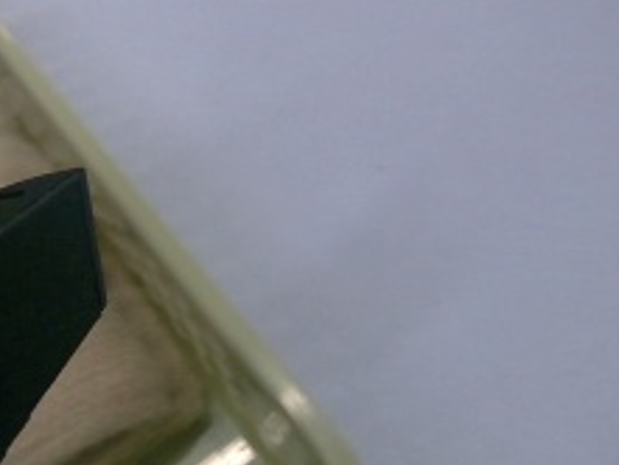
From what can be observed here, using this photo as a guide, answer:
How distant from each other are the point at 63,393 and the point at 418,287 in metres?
0.12

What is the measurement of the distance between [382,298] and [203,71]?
13.9 centimetres

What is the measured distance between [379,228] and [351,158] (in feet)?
0.12

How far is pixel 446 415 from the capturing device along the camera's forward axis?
204 mm

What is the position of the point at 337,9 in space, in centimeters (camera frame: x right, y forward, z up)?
(1.5, 30.6, 11.4)

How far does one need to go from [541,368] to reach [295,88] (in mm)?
160

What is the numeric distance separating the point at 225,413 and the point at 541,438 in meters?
0.10

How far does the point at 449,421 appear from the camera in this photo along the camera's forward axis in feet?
0.67

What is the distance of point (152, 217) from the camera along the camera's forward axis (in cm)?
15.7

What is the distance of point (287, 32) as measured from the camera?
0.977ft

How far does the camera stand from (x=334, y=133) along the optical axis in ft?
0.87

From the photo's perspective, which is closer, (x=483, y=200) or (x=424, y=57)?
(x=483, y=200)

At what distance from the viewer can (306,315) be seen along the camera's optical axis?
0.734 feet

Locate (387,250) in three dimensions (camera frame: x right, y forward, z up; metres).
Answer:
(0.031, 0.235, -0.007)

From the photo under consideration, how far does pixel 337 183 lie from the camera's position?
9.92 inches

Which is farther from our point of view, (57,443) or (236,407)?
(236,407)

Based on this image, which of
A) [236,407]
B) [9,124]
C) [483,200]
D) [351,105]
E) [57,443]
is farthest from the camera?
[351,105]

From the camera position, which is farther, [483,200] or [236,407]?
[483,200]

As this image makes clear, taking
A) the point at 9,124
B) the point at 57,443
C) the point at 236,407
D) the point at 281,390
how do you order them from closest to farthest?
the point at 281,390
the point at 57,443
the point at 236,407
the point at 9,124

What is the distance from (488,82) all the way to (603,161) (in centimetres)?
6.4

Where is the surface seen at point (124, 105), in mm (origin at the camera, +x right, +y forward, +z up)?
(-82, 276, 57)

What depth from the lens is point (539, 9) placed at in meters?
0.30

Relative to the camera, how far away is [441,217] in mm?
242
